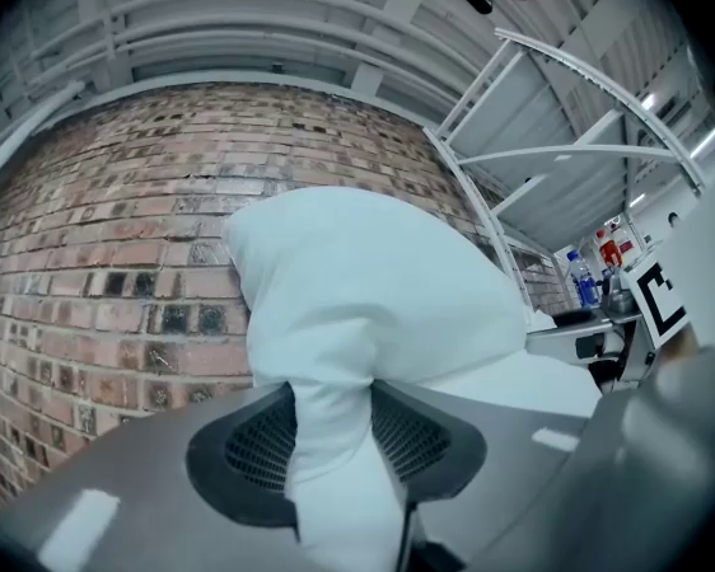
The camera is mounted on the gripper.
Q: Estimate how far from the lens point (x=168, y=275) is.
(A) 16 cm (B) 8 cm (C) 24 cm (D) 12 cm
A: C
Q: Is point (x=379, y=165) at less than 27 cm from the camera?
(A) Yes (B) No
A: B
Q: Which one's further back, point (x=281, y=121) or point (x=185, y=292)?
(A) point (x=185, y=292) (B) point (x=281, y=121)
A: B
Q: What is the depth value of point (x=274, y=148)?
(A) 11 cm (B) 91 cm (C) 22 cm (D) 45 cm
A: D
Q: Say the depth of point (x=439, y=197).
(A) 106 cm (B) 65 cm (C) 40 cm
A: B
